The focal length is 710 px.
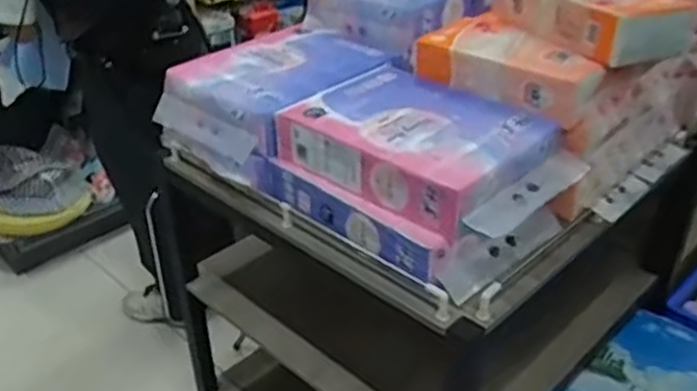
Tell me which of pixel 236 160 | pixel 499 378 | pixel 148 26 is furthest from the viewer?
pixel 148 26

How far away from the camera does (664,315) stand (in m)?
1.675

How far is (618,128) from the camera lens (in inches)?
46.48

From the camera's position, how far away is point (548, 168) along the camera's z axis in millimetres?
1112

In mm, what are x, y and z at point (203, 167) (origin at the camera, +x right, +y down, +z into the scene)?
(-277, -53, 1346)

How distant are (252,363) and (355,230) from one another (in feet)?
2.510

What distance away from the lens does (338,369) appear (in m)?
1.354

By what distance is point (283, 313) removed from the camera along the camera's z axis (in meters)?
1.555

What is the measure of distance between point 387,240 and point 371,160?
124 millimetres

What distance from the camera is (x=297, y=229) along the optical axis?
117.6cm

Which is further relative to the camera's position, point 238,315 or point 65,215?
point 65,215

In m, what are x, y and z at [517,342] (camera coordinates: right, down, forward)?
(0.328, 0.286, 1.369)

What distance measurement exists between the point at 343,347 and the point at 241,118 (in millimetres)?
555

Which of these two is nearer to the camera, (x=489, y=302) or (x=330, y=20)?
(x=489, y=302)

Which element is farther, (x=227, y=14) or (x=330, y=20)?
(x=227, y=14)

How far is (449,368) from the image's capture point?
1426mm

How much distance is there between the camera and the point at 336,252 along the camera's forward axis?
113.1 centimetres

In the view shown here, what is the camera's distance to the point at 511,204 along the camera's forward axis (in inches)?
41.55

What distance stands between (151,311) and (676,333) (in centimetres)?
149.7

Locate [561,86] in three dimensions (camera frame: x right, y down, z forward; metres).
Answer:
(0.343, -0.175, 1.136)

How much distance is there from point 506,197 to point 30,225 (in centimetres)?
194.2

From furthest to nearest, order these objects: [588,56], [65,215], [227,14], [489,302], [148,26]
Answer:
[227,14] > [65,215] > [148,26] > [588,56] > [489,302]

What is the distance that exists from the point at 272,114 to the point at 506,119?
0.392 m
